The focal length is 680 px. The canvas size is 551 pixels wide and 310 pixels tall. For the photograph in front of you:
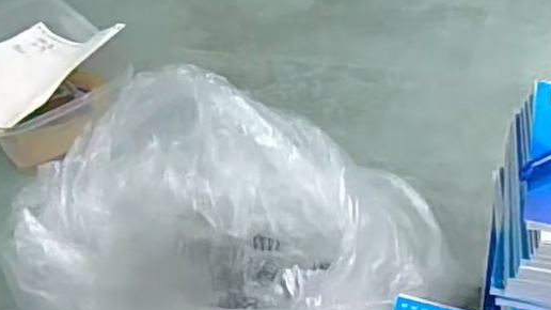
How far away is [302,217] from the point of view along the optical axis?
54.2 cm

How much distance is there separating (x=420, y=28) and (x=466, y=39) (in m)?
0.057

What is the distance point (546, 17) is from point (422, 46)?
0.146 meters

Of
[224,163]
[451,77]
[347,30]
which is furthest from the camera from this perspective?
[347,30]

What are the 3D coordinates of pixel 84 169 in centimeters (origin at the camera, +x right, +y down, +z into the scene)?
(-15.2, 1.2, 53.4)

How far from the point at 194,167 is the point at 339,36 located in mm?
329

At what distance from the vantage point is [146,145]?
0.584 meters

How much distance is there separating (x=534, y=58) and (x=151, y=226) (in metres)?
0.456

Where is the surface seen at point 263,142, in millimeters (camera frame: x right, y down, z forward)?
(-10, -9, 527)

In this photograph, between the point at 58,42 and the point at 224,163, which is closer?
the point at 224,163

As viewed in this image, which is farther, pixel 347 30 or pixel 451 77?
pixel 347 30

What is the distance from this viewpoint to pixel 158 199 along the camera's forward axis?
58.4 cm

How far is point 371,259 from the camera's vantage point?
1.592 ft

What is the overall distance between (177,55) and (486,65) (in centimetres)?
35.0

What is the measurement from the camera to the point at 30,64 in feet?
2.515

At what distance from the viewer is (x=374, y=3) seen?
2.923 ft

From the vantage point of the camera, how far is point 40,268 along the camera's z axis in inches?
19.16

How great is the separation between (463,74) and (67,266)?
18.71 inches

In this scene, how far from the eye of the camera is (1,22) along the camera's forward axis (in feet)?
2.692

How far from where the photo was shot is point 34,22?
2.709ft

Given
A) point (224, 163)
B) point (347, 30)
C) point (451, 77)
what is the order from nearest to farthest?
point (224, 163)
point (451, 77)
point (347, 30)

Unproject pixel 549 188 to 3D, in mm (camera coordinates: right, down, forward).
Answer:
(156, 20, 401)
